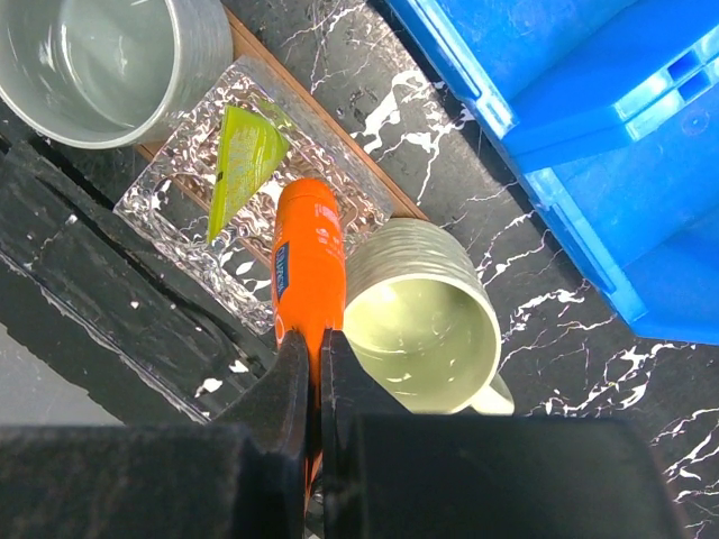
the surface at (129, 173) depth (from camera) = 12.9 inches
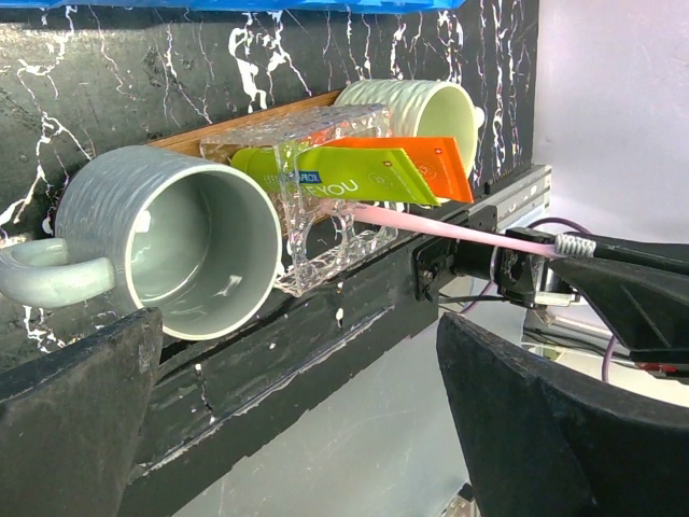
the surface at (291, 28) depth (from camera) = 14.7 inches
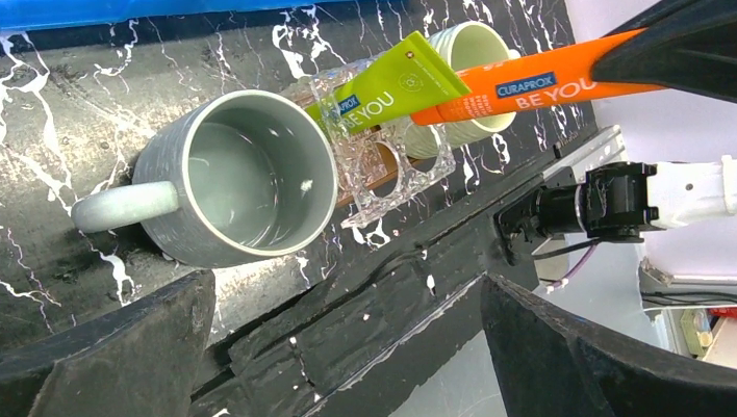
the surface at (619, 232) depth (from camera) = 19.4 inches
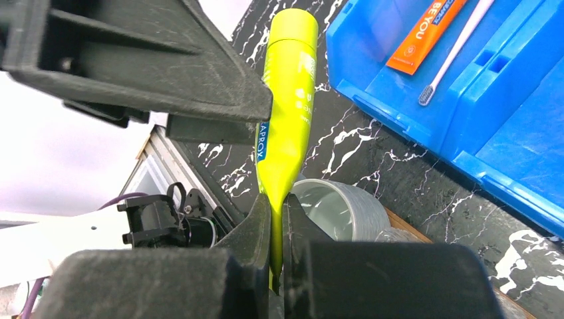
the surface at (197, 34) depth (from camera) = 4.4 inches
